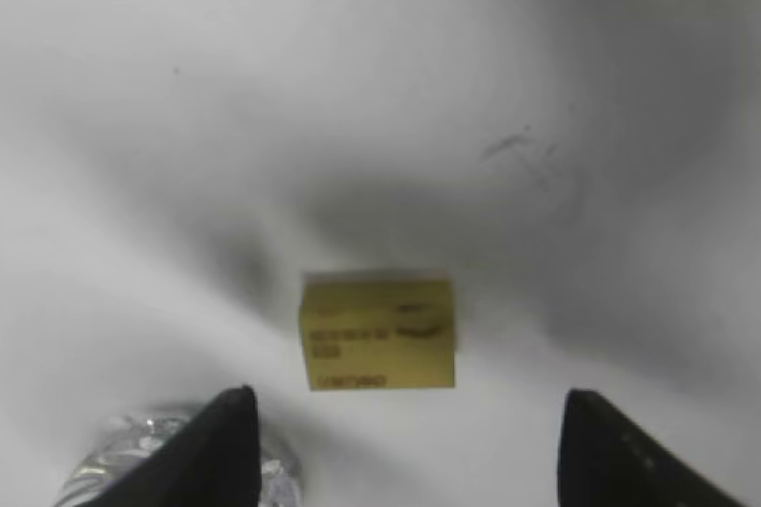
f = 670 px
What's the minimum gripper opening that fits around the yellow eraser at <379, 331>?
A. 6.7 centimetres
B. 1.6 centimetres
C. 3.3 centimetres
C.

